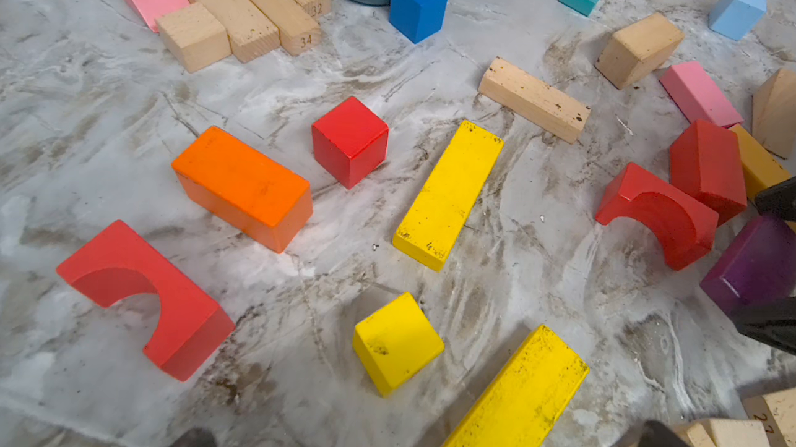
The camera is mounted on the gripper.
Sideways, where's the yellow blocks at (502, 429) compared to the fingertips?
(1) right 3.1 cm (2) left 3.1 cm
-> (1) right 3.1 cm
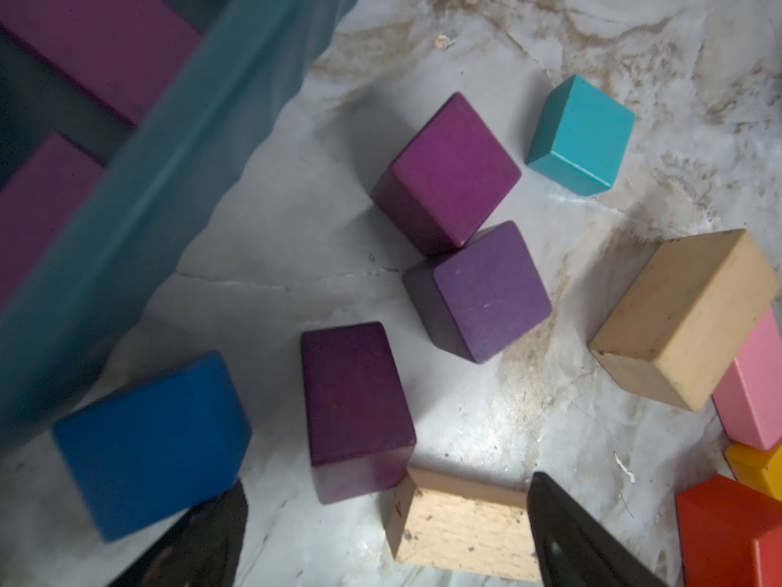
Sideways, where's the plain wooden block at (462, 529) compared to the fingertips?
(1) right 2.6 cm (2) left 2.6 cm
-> (1) right 2.6 cm
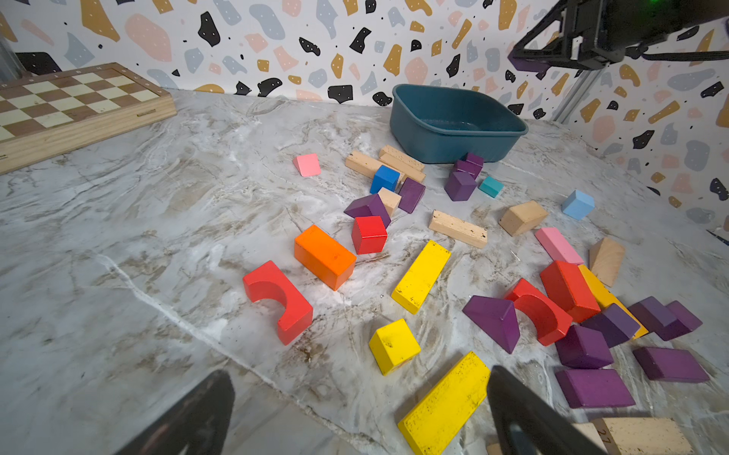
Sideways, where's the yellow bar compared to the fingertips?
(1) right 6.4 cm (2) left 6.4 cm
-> (1) right 6.4 cm
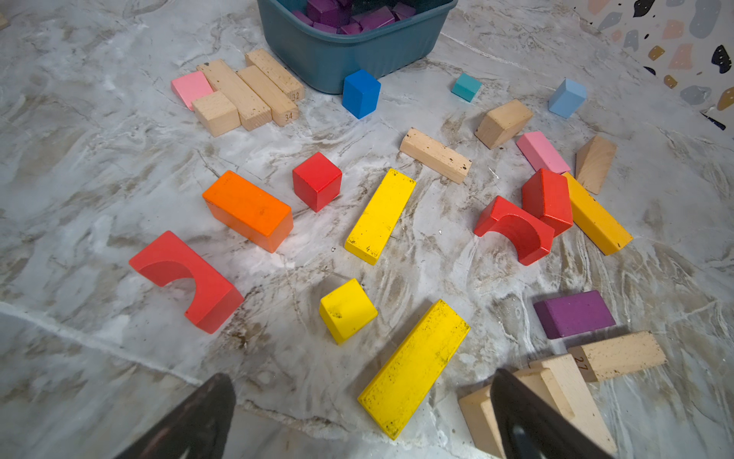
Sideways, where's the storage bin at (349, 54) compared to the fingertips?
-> Left 1.3 cm.
